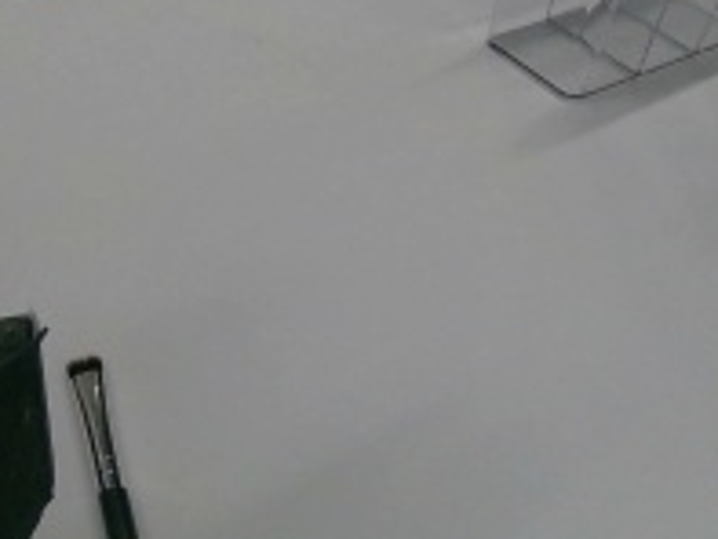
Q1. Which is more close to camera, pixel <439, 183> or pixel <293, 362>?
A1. pixel <293, 362>

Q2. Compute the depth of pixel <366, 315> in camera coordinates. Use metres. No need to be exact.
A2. 0.26

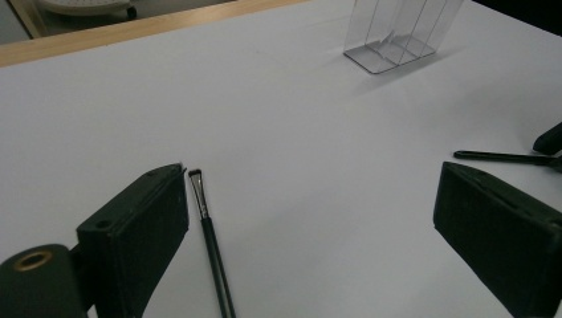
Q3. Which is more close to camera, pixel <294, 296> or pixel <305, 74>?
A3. pixel <294, 296>

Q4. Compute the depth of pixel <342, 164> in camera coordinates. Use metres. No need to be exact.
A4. 0.25

